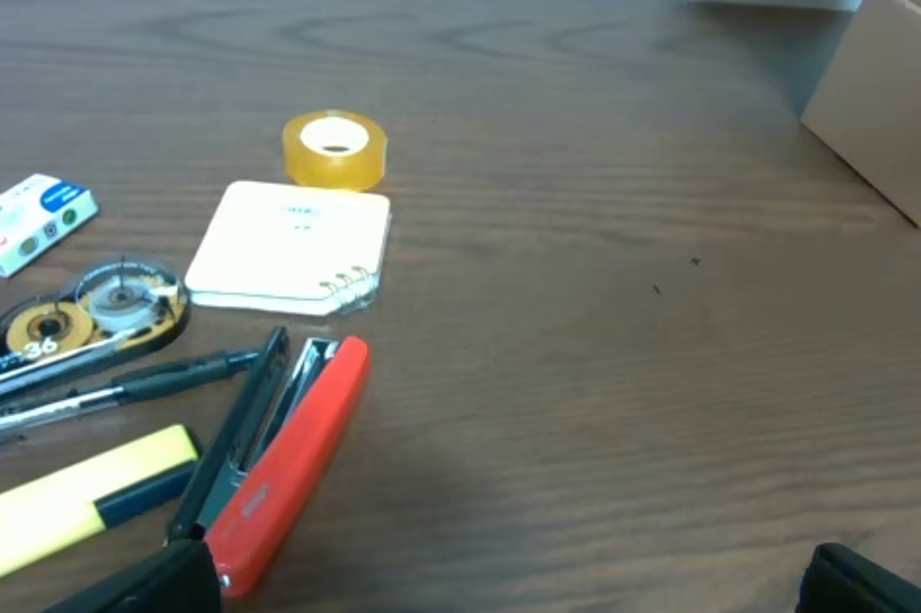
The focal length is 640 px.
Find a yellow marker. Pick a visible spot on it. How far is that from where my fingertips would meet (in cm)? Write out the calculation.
Where the fingertips would meet: pixel (497, 576), depth ~ 9.5 cm
Yellow marker: pixel (2, 533), depth ~ 19.1 cm
Forward = object depth - fingertip depth = 19.1 - 9.5 = 9.6 cm
Right of the fingertips ~ -15.2 cm
Down from the fingertips ~ 2.2 cm
Straight-line distance = sqrt(forward**2 + right**2 + down**2) = sqrt(9.6**2 + (-15.2)**2 + 2.2**2) = 18.1 cm
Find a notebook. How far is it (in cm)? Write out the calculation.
Position in the image: (289, 254)
Edges: (201, 241), (381, 257)
Apparent span = sqrt((381 - 201)**2 + (257 - 241)**2) = 181 px
True span ~ 8.1 cm
Distance = focal length * true span / apparent span = 640 * 8.1 / 181 = 28.6 cm
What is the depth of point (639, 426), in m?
0.274
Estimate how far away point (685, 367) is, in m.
0.300
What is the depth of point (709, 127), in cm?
46.1
